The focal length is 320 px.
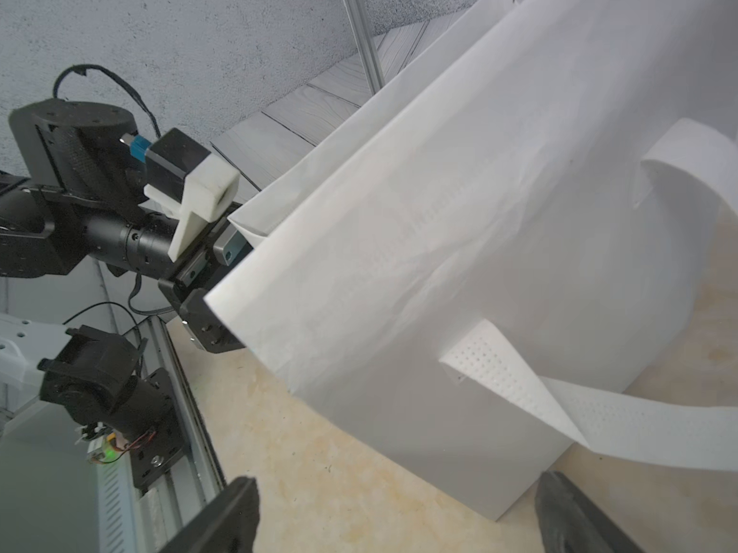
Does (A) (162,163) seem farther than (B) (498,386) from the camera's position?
Yes

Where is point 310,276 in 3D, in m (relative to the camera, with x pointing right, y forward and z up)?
(-0.017, 0.095, 0.000)

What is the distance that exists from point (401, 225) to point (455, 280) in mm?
27

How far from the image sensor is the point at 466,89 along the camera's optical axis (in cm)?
9.8

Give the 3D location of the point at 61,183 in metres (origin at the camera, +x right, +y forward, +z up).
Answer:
(-0.237, 0.271, 0.066)

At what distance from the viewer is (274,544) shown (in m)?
0.303

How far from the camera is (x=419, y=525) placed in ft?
0.866

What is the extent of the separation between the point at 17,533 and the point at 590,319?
2.334 ft

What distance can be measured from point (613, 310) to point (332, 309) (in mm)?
161

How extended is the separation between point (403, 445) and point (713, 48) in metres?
0.190

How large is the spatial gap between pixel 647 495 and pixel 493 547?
0.122 metres

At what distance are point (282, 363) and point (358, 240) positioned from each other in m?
0.041

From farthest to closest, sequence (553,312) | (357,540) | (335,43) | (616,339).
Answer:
(335,43), (357,540), (616,339), (553,312)

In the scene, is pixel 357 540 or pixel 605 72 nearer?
pixel 605 72

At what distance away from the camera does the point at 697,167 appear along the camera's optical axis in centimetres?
11.6

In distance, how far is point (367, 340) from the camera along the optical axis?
102mm

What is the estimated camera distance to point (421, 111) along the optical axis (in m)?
0.097

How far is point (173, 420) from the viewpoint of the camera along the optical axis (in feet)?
1.496

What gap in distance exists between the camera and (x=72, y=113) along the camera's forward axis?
0.251m

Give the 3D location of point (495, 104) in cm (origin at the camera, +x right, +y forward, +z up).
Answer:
(4.0, 10.0, 5.0)

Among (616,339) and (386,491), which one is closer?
(616,339)

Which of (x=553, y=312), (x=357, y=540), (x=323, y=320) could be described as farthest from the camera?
(x=357, y=540)

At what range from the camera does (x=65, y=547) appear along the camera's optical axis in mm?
395
